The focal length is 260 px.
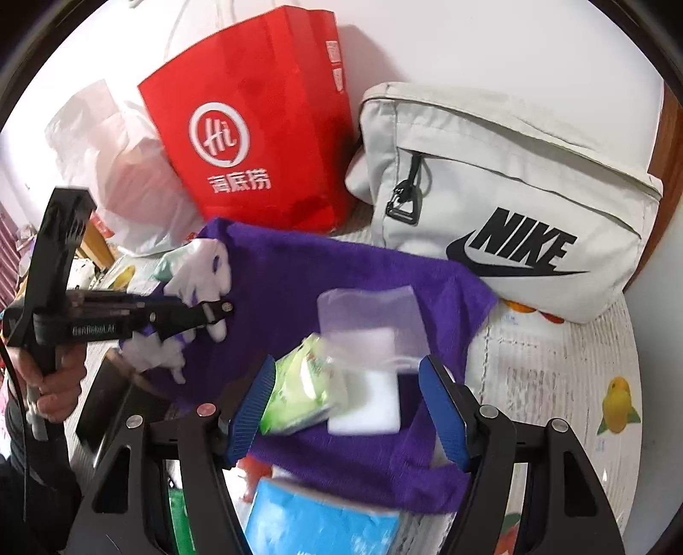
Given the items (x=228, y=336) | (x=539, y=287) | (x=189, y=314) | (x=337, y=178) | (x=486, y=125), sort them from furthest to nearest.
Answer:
1. (x=337, y=178)
2. (x=228, y=336)
3. (x=189, y=314)
4. (x=539, y=287)
5. (x=486, y=125)

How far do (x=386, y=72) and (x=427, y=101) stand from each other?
0.137 meters

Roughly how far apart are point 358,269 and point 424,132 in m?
0.146

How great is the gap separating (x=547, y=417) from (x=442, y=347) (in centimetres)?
12.5

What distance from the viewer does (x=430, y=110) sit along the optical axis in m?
0.165

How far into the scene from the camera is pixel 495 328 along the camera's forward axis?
8.69 inches

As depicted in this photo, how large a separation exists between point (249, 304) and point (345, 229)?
15.0 centimetres

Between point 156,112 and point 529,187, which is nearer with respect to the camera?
point 529,187

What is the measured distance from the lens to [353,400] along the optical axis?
0.171 m

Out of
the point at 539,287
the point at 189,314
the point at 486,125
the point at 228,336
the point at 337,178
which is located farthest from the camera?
the point at 337,178

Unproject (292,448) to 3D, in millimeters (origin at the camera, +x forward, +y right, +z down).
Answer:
(173, -42, 120)

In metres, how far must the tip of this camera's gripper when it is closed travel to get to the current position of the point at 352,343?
0.070

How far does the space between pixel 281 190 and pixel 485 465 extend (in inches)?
11.63

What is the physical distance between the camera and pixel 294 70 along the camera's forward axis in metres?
0.164

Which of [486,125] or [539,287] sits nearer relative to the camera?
[486,125]

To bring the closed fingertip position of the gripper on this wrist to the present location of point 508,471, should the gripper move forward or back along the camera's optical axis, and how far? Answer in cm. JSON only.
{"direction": "back", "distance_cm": 8.3}

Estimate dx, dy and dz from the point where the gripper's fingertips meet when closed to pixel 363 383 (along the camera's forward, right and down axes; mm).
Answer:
(49, 11, 29)

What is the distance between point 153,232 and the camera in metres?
0.322

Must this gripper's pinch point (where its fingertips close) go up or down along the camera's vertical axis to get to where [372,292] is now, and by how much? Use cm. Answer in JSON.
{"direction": "up", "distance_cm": 3.5}

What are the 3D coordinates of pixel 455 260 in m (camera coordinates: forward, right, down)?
(0.221, 0.097, -0.027)

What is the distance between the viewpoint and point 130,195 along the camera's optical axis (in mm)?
267

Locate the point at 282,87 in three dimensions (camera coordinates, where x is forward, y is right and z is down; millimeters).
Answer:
(177, -57, -181)

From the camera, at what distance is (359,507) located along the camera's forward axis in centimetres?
11.3

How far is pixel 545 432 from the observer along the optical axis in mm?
60

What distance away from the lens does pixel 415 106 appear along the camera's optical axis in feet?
0.554

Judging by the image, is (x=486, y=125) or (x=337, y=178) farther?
(x=337, y=178)

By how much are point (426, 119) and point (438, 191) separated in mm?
62
